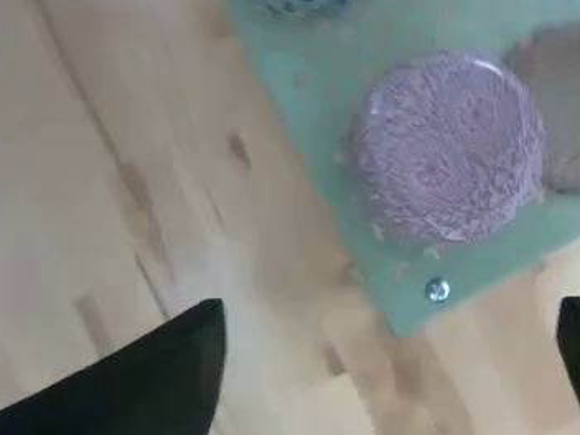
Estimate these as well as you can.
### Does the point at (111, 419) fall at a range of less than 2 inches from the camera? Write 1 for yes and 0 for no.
0

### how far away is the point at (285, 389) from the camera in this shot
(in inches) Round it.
The camera is separated from the point at (285, 389) by 13 inches.

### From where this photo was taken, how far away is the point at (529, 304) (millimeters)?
The point at (529, 304) lies at roughly 329 millimeters from the camera.

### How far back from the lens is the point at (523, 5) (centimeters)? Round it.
Seen from the camera, the point at (523, 5) lies at a depth of 20 centimeters.

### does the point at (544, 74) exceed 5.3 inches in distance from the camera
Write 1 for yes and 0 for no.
1

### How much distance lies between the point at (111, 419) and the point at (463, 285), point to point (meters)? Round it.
The Euclidean distance from the point at (111, 419) to the point at (463, 285) measures 0.16 meters.

